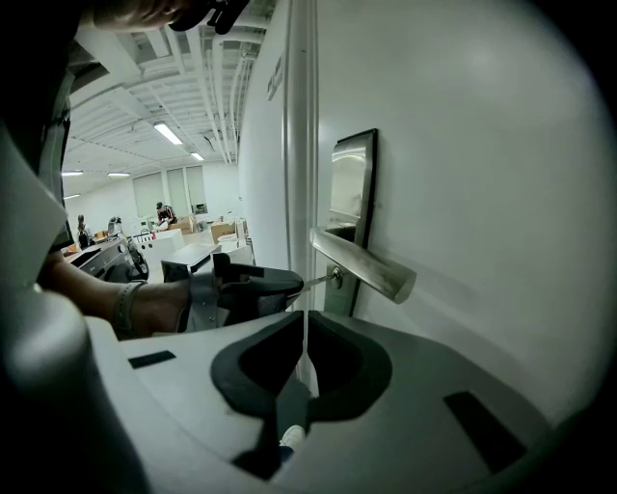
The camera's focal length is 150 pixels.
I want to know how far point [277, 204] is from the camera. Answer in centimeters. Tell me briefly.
I'd estimate 52.7 centimeters.

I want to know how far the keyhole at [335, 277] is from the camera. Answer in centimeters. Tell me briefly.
I'd estimate 23.1 centimeters.

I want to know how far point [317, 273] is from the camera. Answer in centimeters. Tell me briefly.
I'd estimate 32.3 centimeters.

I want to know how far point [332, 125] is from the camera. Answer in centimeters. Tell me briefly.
I'd estimate 19.3 centimeters.

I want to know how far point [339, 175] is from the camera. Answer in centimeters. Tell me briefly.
I'd estimate 18.9 centimeters.

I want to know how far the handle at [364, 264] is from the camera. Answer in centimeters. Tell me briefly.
I'd estimate 10.0 centimeters.

